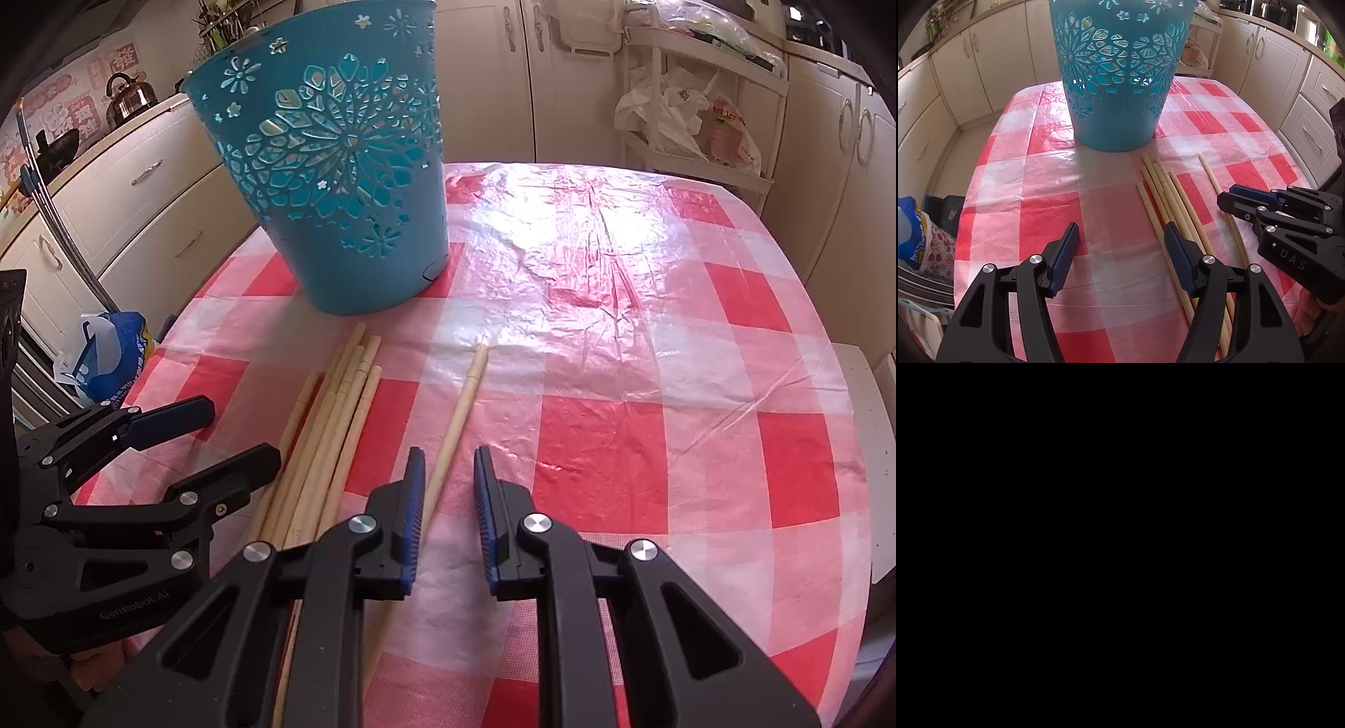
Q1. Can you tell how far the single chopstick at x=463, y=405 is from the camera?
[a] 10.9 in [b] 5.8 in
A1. b

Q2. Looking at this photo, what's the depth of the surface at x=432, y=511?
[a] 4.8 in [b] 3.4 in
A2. a

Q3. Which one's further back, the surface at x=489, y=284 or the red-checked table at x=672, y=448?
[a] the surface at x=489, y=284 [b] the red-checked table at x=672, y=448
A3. a

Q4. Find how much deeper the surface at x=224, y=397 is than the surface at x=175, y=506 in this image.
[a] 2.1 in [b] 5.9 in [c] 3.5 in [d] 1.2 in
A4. c

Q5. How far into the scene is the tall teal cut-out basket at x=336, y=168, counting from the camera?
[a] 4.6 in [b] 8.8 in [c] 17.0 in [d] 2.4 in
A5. a

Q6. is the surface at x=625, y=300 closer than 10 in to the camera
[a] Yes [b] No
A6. a

